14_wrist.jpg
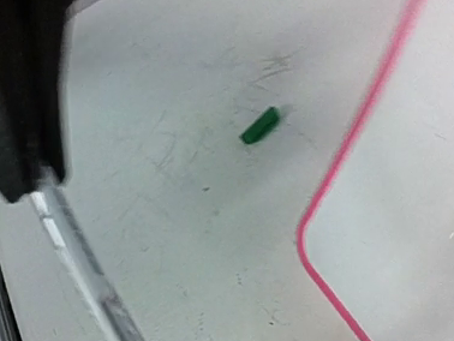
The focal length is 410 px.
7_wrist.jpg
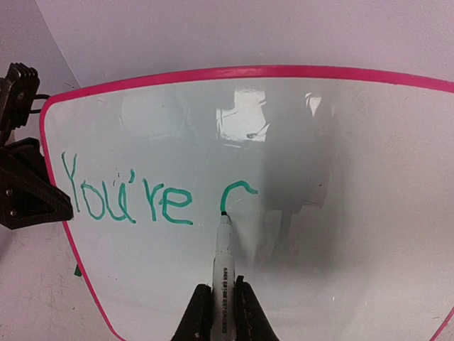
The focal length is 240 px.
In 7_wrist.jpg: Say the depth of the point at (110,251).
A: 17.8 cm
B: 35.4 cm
A: 17.8 cm
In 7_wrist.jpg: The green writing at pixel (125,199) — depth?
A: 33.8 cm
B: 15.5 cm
B: 15.5 cm
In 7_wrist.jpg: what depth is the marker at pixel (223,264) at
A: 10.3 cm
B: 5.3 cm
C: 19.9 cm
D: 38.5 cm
A: 10.3 cm
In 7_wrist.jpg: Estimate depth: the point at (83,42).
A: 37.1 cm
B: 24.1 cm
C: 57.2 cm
C: 57.2 cm
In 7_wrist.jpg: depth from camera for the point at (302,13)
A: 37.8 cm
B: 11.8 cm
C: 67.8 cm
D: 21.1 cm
A: 37.8 cm
